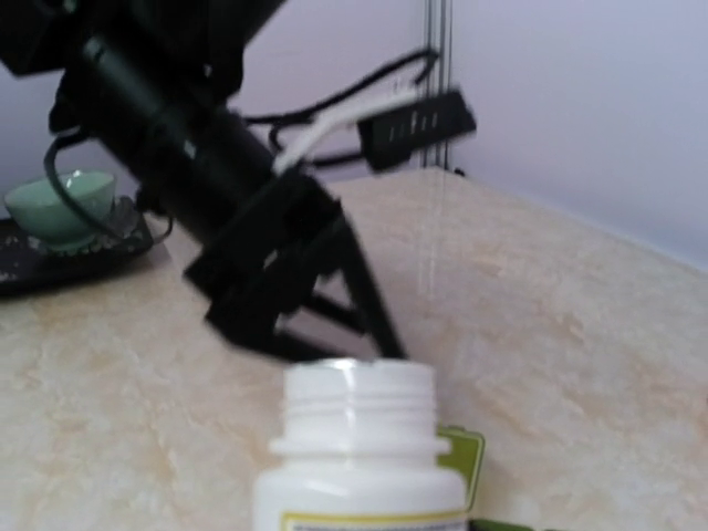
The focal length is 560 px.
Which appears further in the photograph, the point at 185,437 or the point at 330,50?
the point at 330,50

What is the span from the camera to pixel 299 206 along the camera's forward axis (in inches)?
9.08

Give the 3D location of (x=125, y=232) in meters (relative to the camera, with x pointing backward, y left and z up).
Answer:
(-0.577, 0.237, 0.035)

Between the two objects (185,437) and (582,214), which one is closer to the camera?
(185,437)

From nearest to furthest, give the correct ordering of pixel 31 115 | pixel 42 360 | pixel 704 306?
pixel 42 360 → pixel 704 306 → pixel 31 115

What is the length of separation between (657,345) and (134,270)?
46.0cm

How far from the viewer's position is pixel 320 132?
0.247m

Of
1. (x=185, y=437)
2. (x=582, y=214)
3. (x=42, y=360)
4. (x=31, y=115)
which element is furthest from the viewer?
(x=582, y=214)

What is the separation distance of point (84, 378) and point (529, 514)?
291 millimetres

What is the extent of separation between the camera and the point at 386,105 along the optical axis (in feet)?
0.803

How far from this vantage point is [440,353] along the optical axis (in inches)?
15.30

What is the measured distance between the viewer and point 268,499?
0.255 feet

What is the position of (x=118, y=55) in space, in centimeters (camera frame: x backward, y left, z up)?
(-22.5, 9.9, 9.1)

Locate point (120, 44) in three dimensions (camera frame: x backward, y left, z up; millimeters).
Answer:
(-226, 99, 96)

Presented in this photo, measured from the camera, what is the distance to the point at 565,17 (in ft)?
2.078

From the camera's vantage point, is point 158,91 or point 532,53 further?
point 532,53

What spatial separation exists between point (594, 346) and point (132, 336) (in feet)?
1.132

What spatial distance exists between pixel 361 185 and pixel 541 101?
0.268 metres

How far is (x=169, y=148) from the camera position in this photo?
9.21 inches

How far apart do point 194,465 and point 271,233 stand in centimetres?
14.6

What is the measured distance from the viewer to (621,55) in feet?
1.901

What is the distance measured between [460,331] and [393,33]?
1.843 ft

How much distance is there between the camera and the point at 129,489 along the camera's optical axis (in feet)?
0.888
